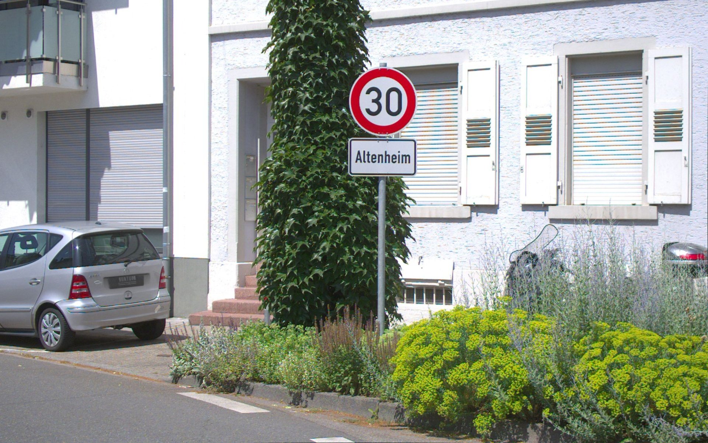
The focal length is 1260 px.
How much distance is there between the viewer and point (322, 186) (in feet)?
38.2

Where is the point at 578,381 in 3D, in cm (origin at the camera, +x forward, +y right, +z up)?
(837, 151, -108)

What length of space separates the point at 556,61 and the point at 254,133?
5.04m

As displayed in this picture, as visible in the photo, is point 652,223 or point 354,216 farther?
point 652,223

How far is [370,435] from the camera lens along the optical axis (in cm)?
937

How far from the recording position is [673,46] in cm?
1529

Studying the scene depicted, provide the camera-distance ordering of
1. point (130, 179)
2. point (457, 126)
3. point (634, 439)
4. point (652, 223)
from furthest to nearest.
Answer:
point (130, 179) → point (457, 126) → point (652, 223) → point (634, 439)

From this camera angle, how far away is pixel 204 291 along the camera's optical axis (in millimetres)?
19246

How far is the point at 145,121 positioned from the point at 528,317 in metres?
11.9

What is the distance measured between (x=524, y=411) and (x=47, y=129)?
46.9ft

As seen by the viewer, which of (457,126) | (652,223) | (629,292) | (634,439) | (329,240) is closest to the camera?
(634,439)

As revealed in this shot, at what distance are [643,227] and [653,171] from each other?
27.2 inches

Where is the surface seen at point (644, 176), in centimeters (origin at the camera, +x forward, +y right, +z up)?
(1565, 363, 50)

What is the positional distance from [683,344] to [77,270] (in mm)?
8770

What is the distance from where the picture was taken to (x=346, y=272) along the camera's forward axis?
1164cm

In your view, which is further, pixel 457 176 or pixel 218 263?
pixel 218 263

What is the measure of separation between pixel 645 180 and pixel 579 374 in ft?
25.6

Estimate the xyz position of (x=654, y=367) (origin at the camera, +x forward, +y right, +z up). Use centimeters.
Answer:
(817, 196, -96)

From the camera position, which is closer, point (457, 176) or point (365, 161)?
point (365, 161)

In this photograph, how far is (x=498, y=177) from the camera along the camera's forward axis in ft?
54.2

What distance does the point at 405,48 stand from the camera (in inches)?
683

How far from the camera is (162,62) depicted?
1975 cm

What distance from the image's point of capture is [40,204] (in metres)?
21.3
